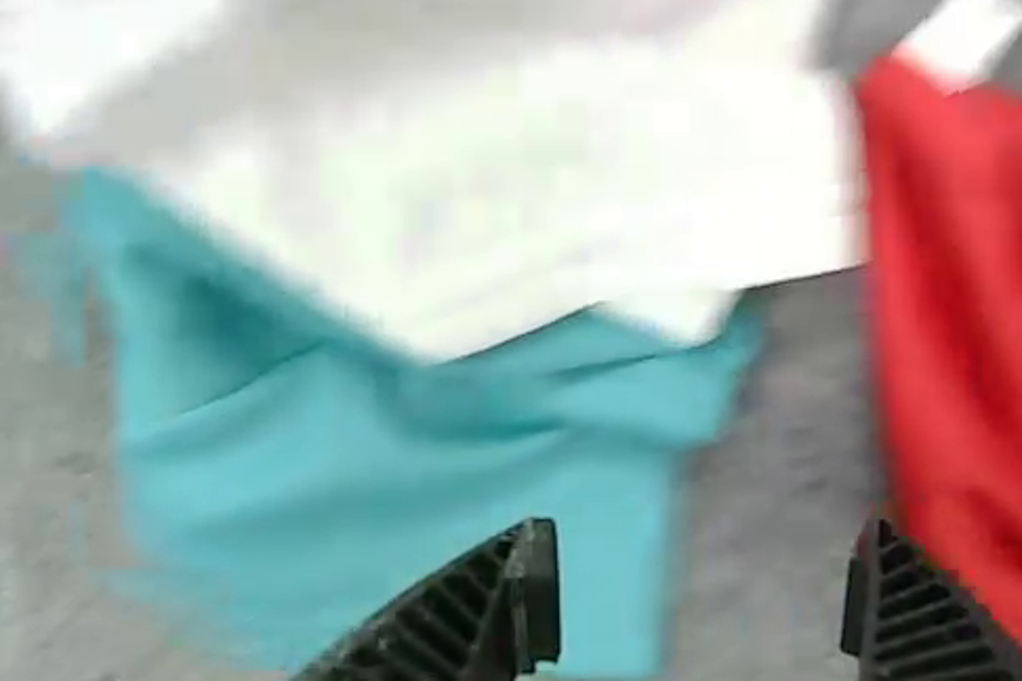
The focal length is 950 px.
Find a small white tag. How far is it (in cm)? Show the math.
Location: (962, 43)
Endpoints: (939, 8), (1000, 56)
Size in the image = sqrt((1000 - 939)**2 + (56 - 8)**2) = 78 px
Actual size ~ 1.7 cm
Distance = focal length * actual size / size in the image = 950 * 1.7 / 78 = 20.7 cm
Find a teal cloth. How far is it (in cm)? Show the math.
Location: (308, 469)
Endpoints: (116, 405), (680, 521)
Size in the image = sqrt((680 - 116)**2 + (521 - 405)**2) = 576 px
Actual size ~ 11.3 cm
Distance = focal length * actual size / size in the image = 950 * 11.3 / 576 = 18.6 cm
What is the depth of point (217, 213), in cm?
14.1
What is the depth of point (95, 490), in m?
0.203
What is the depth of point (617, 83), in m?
0.167
